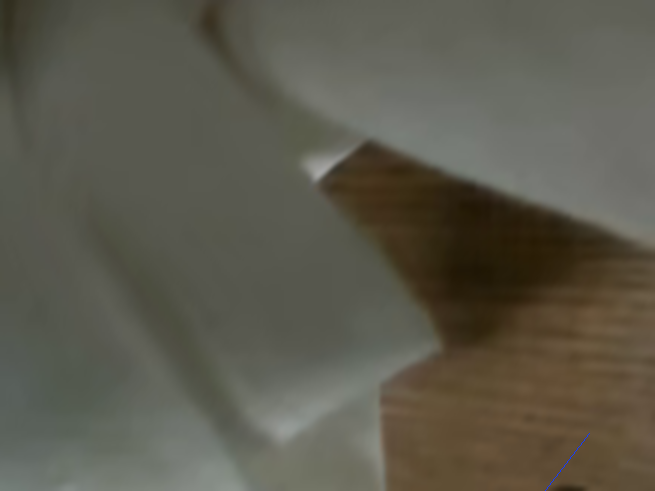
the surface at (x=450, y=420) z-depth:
128 mm
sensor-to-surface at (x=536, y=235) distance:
109 mm
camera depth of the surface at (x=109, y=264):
84 mm
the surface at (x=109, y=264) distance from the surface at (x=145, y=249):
3 mm
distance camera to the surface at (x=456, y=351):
122 mm
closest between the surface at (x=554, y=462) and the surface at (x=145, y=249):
the surface at (x=145, y=249)
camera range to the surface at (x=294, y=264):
88 mm
